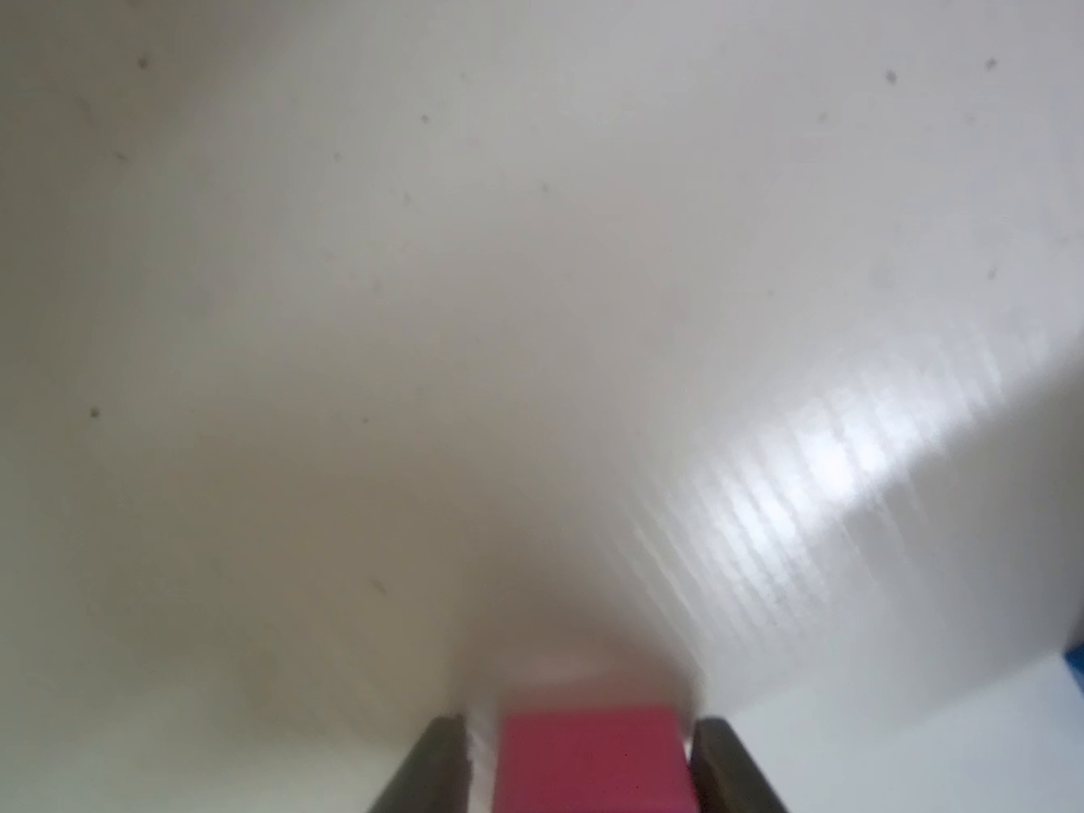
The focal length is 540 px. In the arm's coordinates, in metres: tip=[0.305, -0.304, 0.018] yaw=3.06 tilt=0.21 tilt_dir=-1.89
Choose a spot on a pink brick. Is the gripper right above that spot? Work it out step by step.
Pink brick: at (590, 796)
Going straight down, the gripper lands at: (581, 744)
Error right in the picture ≈ 0.001 m
Error up in the picture ≈ 0.006 m, after correcting for the viewing angle (in raw pixels, the point is below the landing spot)
Picture right, in the arm's axes = (cos(yaw), sin(yaw)) = (cos(3.06), sin(3.06)) = (-0.997, 0.082)
Picture up, in the arm's axes = (-sin(yaw), cos(yaw)) = (-0.082, -0.997)
Move = error right · picture right + error up · picture up = 0.001 · (-0.997, 0.082) + 0.006 · (-0.082, -0.997) = (-0.001, -0.006) m
Goal = tip + move = (0.305, -0.304) + (-0.001, -0.006) = (0.304, -0.310) m
Length of the move = √((-0.001)² + (-0.006)²) = 0.006 m
Lined up (within 0.02 m)? 0.006 < 0.02, so yes
